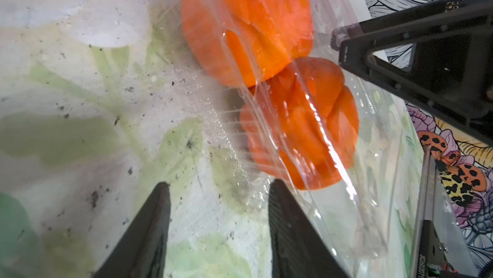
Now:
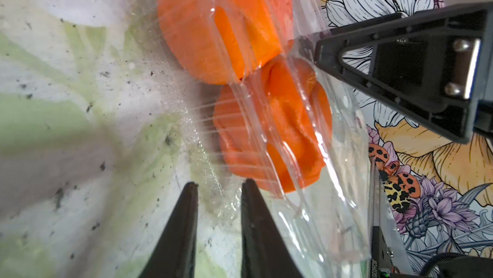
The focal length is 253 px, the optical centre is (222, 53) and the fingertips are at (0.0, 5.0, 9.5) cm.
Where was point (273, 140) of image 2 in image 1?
[284, 147]
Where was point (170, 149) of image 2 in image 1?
[192, 152]
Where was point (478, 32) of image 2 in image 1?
out of view
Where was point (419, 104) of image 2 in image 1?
[455, 108]
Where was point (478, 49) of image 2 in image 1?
out of view
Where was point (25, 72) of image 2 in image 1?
[62, 95]
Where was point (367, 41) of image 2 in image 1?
[396, 41]
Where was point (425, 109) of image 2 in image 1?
[462, 114]
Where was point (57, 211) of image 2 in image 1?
[93, 210]
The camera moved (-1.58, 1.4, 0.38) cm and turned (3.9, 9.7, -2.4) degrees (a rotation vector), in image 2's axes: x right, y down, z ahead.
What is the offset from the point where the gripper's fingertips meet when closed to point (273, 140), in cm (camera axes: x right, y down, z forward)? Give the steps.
In image 1: (284, 147)
Lens distortion: small
Without the rotation = (284, 147) rotated by (-3.9, -9.7, 2.4) degrees = (237, 166)
Disparity in x = 237 − 273 = -36 px
Pixels from centre = 237 − 222 = 15 px
Depth = (focal length × move right − pixels from centre × move ahead) / disparity = (253 × (-1.58) − 15 × 0.38) / (-36) = (-399.74 − 5.7) / (-36) = -405.44 / (-36) = 11.3 cm
Right of the camera ≈ 2.3 cm
Down from the camera ≈ 3.6 cm
From the fingertips = (right, down, depth) − fingertips = (2.3, 3.6, 11.3) − (0.0, 5.0, 9.5) = (2.3, -1.4, 1.8) cm
Between the fingers? no
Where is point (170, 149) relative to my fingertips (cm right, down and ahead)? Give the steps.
In image 1: (192, 152)
Lens distortion: small
Without the rotation = (192, 152) rotated by (-3.9, -9.7, 2.4) degrees = (141, 174)
Disparity in x = 141 − 170 = -29 px
Pixels from centre = 141 − 222 = -81 px
Depth = (focal length × move right − pixels from centre × move ahead) / disparity = (253 × (-1.58) − (-81) × 0.38) / (-29) = (-399.74 − (-30.78)) / (-29) = -368.96 / (-29) = 12.7 cm
Right of the camera ≈ -2.6 cm
Down from the camera ≈ 4.5 cm
From the fingertips = (right, down, depth) − fingertips = (-2.6, 4.5, 12.7) − (0.0, 5.0, 9.5) = (-2.6, -0.5, 3.2) cm
Between the fingers? no
